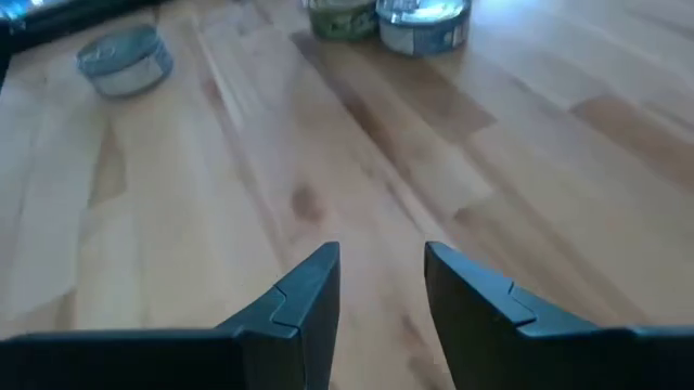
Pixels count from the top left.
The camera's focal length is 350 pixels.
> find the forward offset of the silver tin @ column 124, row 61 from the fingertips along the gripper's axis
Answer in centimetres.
26.5 cm
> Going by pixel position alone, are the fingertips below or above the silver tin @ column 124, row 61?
Below
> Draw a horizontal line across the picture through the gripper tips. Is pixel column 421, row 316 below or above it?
Below
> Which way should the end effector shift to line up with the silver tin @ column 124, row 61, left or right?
Left
